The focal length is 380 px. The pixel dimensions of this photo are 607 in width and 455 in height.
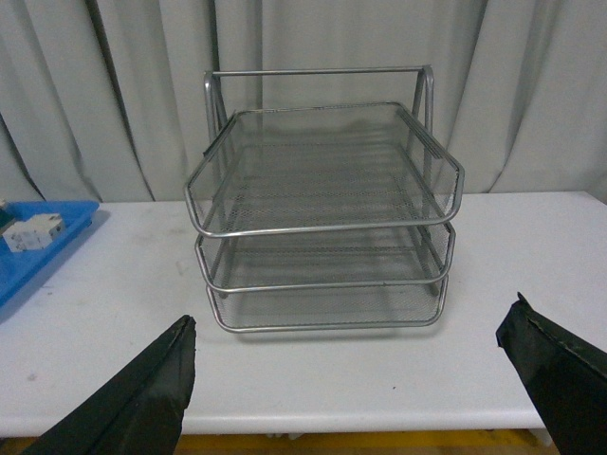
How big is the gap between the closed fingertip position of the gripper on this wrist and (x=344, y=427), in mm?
296

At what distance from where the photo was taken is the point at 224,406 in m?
0.365

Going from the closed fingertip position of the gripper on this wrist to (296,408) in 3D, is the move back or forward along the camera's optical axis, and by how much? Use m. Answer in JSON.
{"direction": "forward", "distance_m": 0.261}

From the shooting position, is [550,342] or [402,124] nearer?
[550,342]

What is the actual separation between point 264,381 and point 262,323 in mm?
82

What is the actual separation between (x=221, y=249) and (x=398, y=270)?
0.831 ft

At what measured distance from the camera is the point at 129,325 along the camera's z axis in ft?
1.516

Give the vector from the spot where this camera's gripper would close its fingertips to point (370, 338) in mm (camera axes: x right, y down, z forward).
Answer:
(68, 100, 333)

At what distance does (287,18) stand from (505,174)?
1.550 feet

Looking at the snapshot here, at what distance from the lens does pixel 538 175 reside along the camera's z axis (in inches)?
27.53

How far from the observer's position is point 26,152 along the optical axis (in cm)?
68.2

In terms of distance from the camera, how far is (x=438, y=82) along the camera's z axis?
24.11 inches

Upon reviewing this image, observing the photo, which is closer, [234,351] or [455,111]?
[234,351]

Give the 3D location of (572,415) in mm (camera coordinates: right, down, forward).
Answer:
(56, 38, 78)

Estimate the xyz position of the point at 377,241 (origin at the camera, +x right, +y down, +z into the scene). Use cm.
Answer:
(11.7, 1.4, 59.7)

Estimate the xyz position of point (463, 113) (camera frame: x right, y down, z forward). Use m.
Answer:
(0.270, -0.201, 0.636)

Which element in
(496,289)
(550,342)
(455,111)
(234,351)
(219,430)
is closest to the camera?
(550,342)

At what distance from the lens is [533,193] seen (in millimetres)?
719

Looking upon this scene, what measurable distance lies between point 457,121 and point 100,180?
0.663m

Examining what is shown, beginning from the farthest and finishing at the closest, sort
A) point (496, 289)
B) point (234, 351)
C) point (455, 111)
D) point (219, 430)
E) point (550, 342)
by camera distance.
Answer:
point (455, 111) → point (496, 289) → point (234, 351) → point (219, 430) → point (550, 342)

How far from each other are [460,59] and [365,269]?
0.369m

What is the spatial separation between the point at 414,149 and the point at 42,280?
0.557 meters

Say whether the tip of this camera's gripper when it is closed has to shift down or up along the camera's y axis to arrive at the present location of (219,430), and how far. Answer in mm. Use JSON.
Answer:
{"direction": "down", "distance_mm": 163}

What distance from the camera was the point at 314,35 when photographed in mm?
572

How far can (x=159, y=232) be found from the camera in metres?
0.644

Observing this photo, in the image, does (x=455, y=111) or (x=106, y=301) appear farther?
(x=455, y=111)

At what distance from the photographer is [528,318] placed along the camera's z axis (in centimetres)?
9.0
